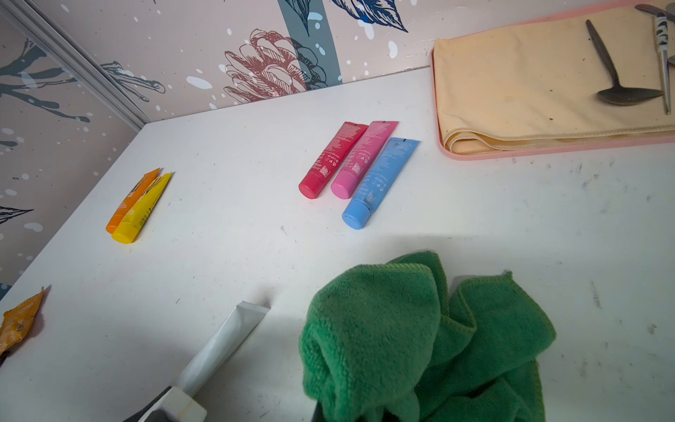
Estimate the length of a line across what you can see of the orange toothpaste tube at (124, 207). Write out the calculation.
Physical span ≈ 13.5 cm
Endpoints: (107, 230), (154, 169)
Span in pixels = √((154 − 107)² + (230 − 169)²) = 77 px
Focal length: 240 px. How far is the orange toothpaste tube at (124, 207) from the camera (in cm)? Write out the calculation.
Distance from the camera = focal length × physical span ÷ span in pixels = 240 × 13.5 ÷ 77 = 42.1 cm
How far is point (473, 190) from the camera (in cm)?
26.9
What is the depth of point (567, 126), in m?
0.27
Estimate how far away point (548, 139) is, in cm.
26.7
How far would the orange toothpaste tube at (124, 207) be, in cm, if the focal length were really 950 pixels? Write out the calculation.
Distance from the camera = focal length × physical span ÷ span in pixels = 950 × 13.5 ÷ 77 = 166.6 cm
